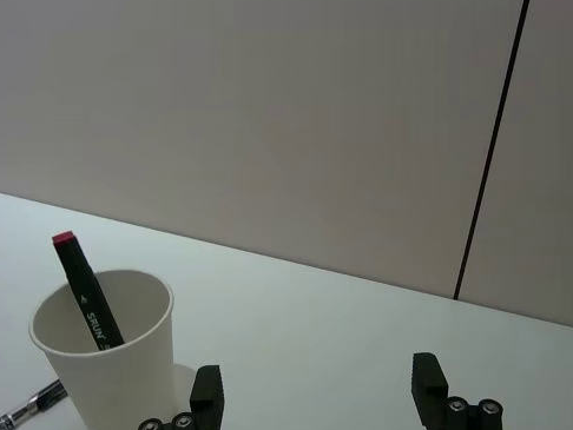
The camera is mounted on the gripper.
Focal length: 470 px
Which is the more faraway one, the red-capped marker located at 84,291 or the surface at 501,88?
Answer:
The surface at 501,88.
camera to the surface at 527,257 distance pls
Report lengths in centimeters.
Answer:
Roughly 42.9 cm.
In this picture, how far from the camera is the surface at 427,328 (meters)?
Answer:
Roughly 0.451 m.
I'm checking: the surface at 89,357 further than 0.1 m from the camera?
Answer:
Yes.
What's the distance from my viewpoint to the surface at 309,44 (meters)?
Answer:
Roughly 0.422 m.
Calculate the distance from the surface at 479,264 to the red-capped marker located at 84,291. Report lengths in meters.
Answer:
Roughly 0.356 m.
